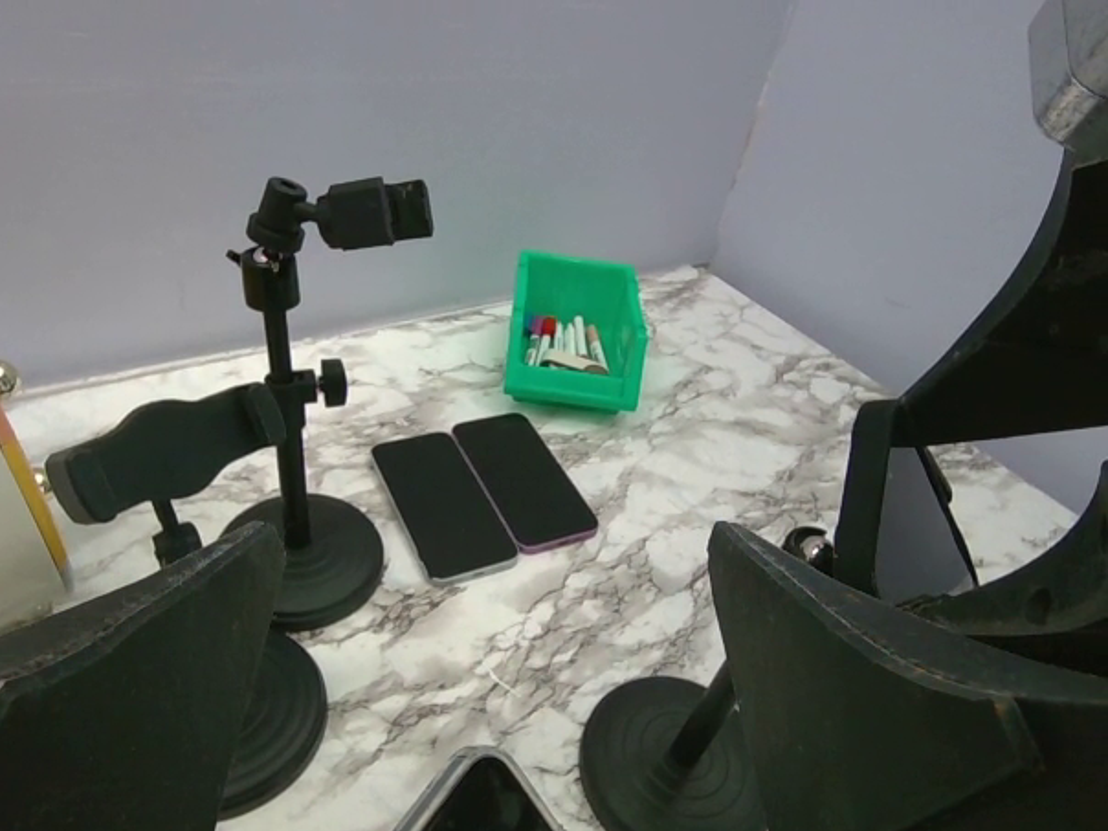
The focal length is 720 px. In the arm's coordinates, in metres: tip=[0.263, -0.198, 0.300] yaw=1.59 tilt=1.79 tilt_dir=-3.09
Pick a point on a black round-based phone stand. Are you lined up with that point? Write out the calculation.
Black round-based phone stand: at (283, 729)
Where the gripper would land if lowered vertically: (452, 812)
Gap right in the image ≈ -0.089 m
Gap up in the image ≈ 0.107 m
Image right, in the arm's axes = (cos(yaw), sin(yaw)) = (cos(1.59), sin(1.59)) = (-0.019, 1.000)
Image up, in the arm's axes = (-sin(yaw), cos(yaw)) = (-1.000, -0.019)
Move = gap right × image right + gap up × image up = -0.089 × (-0.019, 1.000) + 0.107 × (-1.000, -0.019) = (-0.105, -0.091) m
Goal = tip + move = (0.263, -0.198) + (-0.105, -0.091) = (0.158, -0.289) m
Distance to move = √((-0.105)² + (-0.091)²) = 0.139 m
Lined up (within 0.02 m)? 0.139 ≥ 0.02, so no
